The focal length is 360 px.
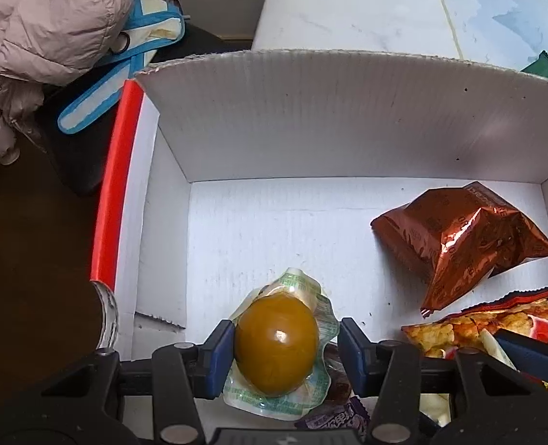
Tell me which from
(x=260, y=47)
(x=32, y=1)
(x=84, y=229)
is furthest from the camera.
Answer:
(x=84, y=229)

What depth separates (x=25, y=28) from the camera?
47.6 centimetres

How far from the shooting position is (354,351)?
0.358 ft

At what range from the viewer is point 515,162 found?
20.5 centimetres

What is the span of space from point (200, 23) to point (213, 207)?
1142 millimetres

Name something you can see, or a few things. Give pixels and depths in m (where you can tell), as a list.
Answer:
- white corrugated cardboard box [337,113]: 0.177 m
- small purple wrapper [333,421]
- quilted pink jacket [43,17]: 0.479 m
- orange chip packet [482,320]: 0.161 m
- vacuum-packed brown egg [276,344]: 0.127 m

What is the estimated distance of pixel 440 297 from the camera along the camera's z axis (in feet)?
0.521

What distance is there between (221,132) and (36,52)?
581mm

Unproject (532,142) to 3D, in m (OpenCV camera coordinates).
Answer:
(0.162, -0.053, 0.182)

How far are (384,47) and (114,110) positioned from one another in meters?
0.542

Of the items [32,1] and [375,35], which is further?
[32,1]

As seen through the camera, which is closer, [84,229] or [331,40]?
[331,40]

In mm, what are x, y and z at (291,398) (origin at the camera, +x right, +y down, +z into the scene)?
(7, 72, 136)

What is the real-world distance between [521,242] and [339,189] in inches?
4.70

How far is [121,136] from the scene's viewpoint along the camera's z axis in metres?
0.133

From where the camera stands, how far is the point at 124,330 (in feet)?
0.400

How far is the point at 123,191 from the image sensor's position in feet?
0.429

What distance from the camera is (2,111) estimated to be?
2.081ft
